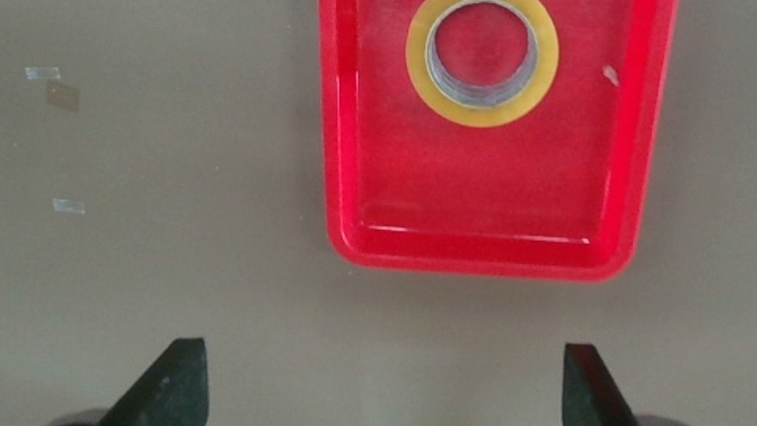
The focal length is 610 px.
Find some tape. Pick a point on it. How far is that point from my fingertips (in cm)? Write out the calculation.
Where the fingertips would meet: pixel (391, 357), depth: about 16.4 cm
Tape: pixel (498, 102), depth: about 46.6 cm
Ahead = object depth - fingertip depth = 46.6 - 16.4 = 30.2 cm
Right of the fingertips: about 6.2 cm
Down from the fingertips: about -8.5 cm
Straight-line distance = sqrt(ahead^2 + right^2 + down^2) = sqrt(30.2^2 + 6.2^2 + (-8.5)^2) = 32.0 cm
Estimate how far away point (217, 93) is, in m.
0.528
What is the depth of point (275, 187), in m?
0.556
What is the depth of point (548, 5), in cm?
47.8
